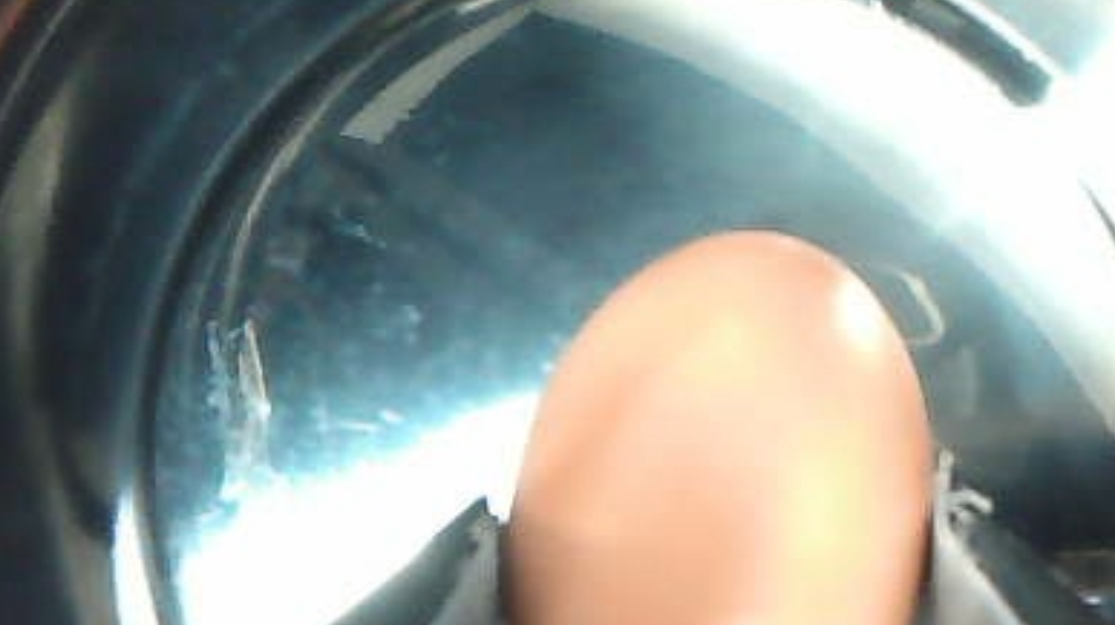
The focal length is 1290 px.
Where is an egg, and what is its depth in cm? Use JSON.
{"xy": [724, 485], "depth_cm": 11.2}
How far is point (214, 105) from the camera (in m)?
0.163
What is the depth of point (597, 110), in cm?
17.9
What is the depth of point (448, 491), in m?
0.182
